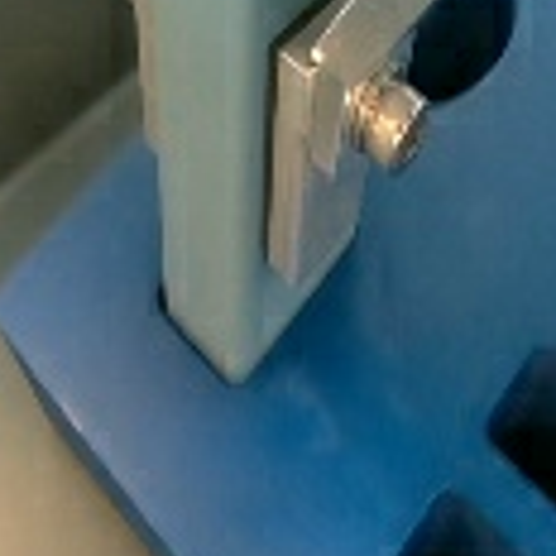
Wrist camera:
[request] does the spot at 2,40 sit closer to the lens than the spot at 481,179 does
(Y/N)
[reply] N
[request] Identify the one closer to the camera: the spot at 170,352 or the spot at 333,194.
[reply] Depth-wise, of the spot at 170,352 and the spot at 333,194, the nearer is the spot at 333,194.
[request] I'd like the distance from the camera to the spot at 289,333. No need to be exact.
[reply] Looking through the camera, the spot at 289,333 is about 16 centimetres away.
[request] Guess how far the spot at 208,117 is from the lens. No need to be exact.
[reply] The camera is separated from the spot at 208,117 by 12 centimetres.
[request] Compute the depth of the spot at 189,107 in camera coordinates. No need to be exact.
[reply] From where the picture was taken, the spot at 189,107 is about 12 centimetres away.
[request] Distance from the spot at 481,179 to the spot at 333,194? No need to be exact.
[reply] The distance separating the spot at 333,194 and the spot at 481,179 is roughly 6 centimetres.
